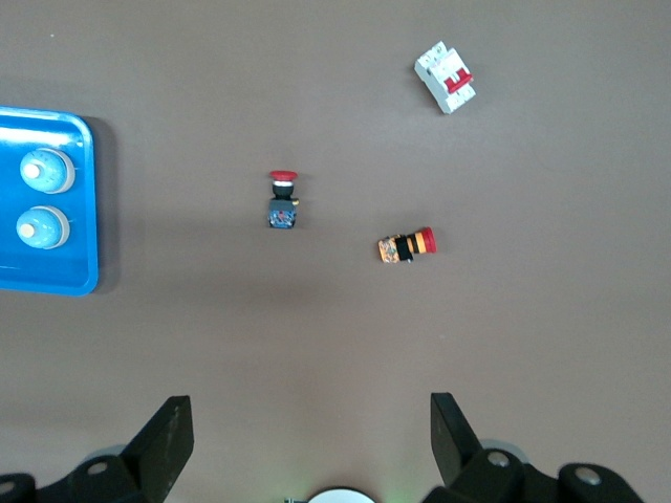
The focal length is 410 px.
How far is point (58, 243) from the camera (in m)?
0.60
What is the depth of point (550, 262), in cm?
58.7
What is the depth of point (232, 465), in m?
0.69
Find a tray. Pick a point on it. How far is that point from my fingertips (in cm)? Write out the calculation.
Where the fingertips would meet: pixel (311, 400), depth ≈ 16.4 cm
Tray: pixel (64, 269), depth ≈ 62.1 cm
Ahead = object depth - fingertip depth = 62.1 - 16.4 = 45.7 cm
Right of the fingertips ≈ -41.1 cm
Down from the fingertips ≈ -3.4 cm
Total distance = √(ahead² + right² + down²) = √(45.7² + (-41.1)² + (-3.4)²) = 61.6 cm
